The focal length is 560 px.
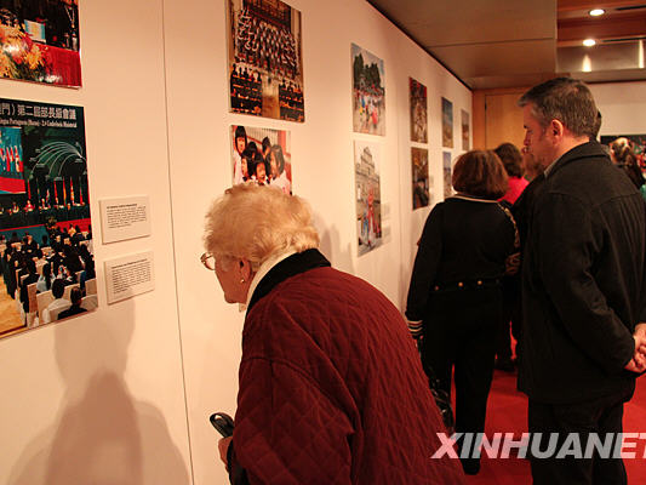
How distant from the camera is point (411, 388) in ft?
4.21

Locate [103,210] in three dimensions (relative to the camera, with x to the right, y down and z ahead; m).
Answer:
(-0.62, -0.09, 1.60)

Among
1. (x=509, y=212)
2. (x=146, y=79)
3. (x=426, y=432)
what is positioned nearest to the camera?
(x=426, y=432)

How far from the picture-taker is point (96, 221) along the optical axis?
1579 mm

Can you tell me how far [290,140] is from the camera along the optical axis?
104 inches

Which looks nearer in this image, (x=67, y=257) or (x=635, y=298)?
(x=67, y=257)

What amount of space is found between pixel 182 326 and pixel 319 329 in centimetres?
96

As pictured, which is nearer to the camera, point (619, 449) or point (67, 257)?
point (67, 257)

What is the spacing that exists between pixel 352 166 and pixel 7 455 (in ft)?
8.21

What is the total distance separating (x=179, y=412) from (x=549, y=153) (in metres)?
1.66

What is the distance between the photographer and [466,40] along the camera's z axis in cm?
525

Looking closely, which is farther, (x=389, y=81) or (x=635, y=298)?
(x=389, y=81)

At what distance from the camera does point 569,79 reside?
6.76 feet

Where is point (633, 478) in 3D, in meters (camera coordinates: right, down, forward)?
(1.71, 1.30, 3.03)

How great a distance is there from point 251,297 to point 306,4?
6.47 feet

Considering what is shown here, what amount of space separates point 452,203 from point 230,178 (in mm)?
1243

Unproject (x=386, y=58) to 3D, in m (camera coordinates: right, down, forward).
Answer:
(0.48, -1.40, 4.21)

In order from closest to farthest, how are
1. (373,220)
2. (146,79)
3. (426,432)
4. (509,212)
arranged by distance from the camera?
(426,432), (146,79), (509,212), (373,220)

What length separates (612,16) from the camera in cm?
743

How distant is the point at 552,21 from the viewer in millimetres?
4664

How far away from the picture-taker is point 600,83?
9751 mm

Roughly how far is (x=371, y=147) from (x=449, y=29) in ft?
5.62

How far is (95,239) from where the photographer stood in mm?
1584
